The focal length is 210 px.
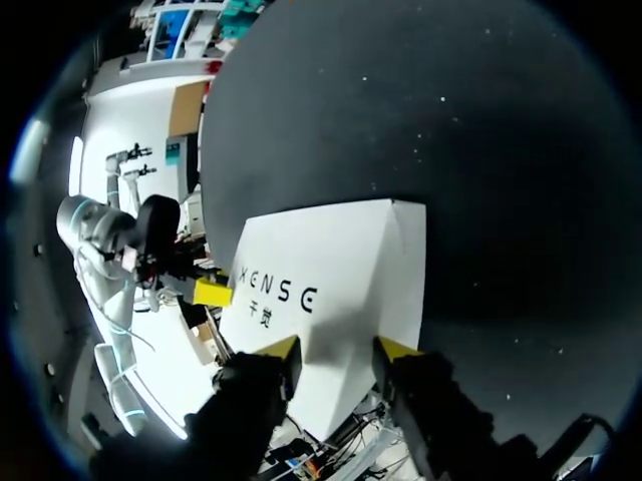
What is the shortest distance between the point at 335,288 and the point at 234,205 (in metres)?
0.354

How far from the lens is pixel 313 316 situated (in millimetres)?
116

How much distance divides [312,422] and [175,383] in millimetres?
4117

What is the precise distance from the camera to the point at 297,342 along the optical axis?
4.01 inches

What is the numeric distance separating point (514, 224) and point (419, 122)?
3.49 inches

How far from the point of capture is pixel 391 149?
0.133m

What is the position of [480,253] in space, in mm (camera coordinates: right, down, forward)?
(90, -2, 107)

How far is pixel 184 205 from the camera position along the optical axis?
85.84 inches

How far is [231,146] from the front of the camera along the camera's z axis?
34.4 centimetres

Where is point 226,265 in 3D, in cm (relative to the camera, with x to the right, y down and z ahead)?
(-29.8, 2.2, 51.9)

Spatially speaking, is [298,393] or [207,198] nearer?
[298,393]

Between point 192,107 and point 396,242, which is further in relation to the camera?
point 192,107

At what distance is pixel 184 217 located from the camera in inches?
87.46

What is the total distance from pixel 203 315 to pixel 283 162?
221.5 cm

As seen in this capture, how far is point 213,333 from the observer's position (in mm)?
2293

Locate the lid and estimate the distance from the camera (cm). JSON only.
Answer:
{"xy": [331, 282], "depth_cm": 11.4}

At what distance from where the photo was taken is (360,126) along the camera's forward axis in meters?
0.145

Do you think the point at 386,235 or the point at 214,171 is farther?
the point at 214,171
